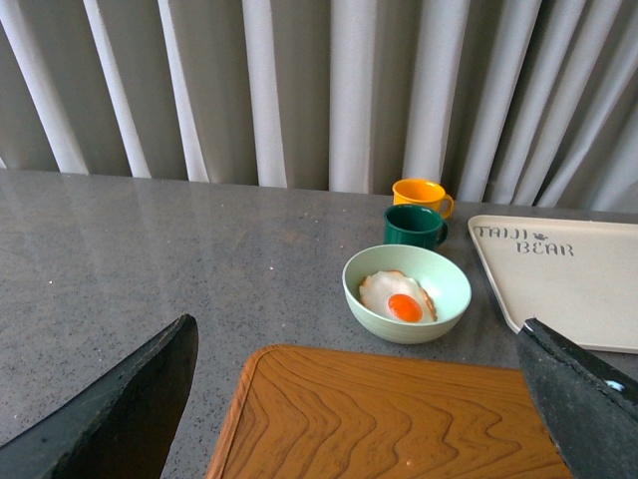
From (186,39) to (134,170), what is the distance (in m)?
0.278

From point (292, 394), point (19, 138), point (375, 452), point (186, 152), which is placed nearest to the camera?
point (375, 452)

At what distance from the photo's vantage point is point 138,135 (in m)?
0.686

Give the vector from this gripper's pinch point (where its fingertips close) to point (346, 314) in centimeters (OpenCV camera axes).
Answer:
(2.2, 5.5, 33.5)

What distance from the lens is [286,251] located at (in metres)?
0.544

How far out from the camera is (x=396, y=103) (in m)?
0.629

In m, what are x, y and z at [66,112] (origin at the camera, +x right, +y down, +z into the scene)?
(-0.440, -0.232, 0.687)

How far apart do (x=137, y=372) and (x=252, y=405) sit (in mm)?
274

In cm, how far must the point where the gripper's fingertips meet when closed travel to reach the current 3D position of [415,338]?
28.3

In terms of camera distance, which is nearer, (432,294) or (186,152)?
(432,294)

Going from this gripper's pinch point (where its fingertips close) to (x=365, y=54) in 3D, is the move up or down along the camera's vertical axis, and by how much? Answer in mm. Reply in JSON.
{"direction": "up", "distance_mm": 290}

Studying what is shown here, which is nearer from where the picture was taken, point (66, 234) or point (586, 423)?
point (586, 423)

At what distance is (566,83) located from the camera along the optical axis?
1.811 feet

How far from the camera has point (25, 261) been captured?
1.698 ft

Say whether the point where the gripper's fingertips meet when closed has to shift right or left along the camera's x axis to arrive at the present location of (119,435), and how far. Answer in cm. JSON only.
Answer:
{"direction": "left", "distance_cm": 4.3}

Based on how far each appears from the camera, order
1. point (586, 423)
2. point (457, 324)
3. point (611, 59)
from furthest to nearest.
point (611, 59) > point (457, 324) > point (586, 423)

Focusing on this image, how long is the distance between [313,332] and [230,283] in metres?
0.130

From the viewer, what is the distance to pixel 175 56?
581 millimetres

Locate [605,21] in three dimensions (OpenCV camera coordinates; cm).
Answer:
(36.3, -28.2, 49.9)

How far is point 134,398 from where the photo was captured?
0.234 feet

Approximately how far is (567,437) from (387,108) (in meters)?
0.601

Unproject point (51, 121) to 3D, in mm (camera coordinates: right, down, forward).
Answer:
(-470, -218, 693)

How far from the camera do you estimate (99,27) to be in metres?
0.582

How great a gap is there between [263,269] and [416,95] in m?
0.351

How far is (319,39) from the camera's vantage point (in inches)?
23.48

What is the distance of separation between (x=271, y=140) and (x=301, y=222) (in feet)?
0.502
